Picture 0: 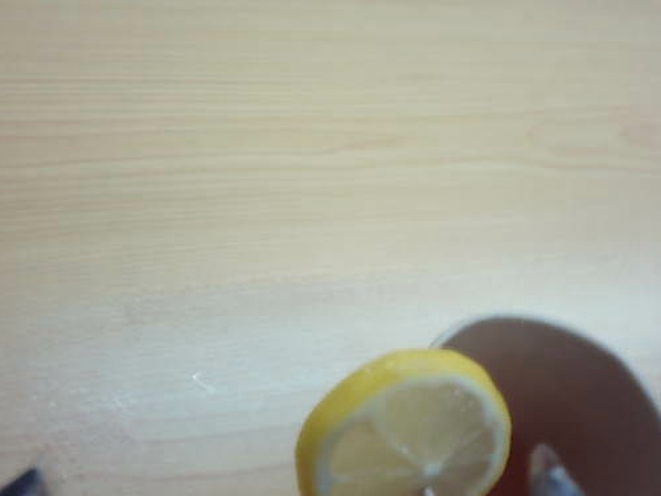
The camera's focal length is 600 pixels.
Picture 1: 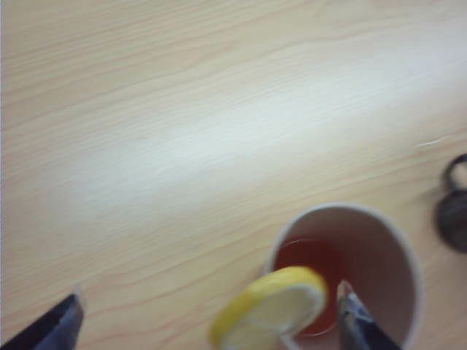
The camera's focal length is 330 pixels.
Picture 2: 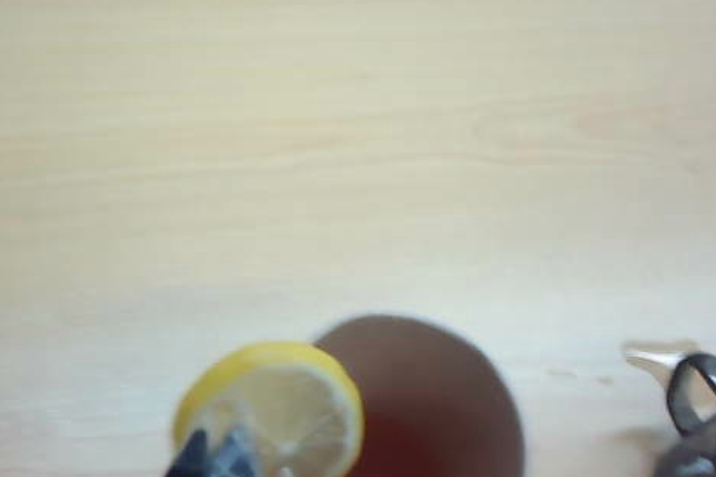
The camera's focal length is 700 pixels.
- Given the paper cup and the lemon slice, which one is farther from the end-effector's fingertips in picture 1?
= paper cup
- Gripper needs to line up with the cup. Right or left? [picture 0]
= right
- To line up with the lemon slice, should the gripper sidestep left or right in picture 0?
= right
